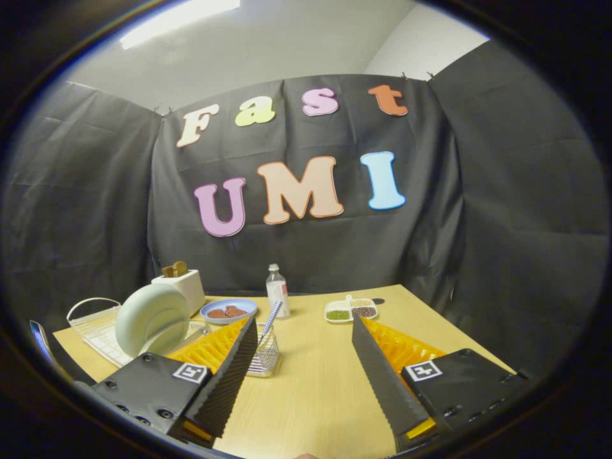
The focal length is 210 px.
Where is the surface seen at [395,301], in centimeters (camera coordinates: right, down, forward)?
(30.4, 28.0, 62.4)

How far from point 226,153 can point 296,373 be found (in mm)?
1075

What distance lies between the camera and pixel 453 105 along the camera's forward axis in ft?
2.354

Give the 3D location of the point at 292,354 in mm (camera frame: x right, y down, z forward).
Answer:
(-31, 317, 383)

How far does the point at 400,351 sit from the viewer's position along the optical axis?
8.4 cm

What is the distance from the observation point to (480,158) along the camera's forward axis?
0.660 m

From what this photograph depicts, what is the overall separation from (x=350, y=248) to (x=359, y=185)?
0.330m

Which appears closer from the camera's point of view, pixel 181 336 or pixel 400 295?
pixel 181 336

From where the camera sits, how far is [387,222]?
2.873ft

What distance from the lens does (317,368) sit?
1.059 ft

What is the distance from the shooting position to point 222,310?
0.648m

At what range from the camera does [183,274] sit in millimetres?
690

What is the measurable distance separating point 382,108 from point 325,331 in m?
1.208

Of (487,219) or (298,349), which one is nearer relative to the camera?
(298,349)

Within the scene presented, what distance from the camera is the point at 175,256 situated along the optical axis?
949 mm

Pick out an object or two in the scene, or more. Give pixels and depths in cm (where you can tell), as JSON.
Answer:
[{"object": "pale green plate", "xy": [152, 319], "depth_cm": 22.4}, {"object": "wooden table", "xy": [312, 382], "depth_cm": 27.5}, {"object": "white wire dish rack", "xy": [97, 329]}, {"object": "small bottle", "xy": [277, 290], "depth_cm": 59.3}, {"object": "white toaster", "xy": [181, 285], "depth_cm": 59.3}, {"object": "small wire basket", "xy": [266, 354]}]

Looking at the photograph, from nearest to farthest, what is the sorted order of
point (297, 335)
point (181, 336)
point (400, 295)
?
point (181, 336), point (297, 335), point (400, 295)

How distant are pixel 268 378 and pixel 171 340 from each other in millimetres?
197
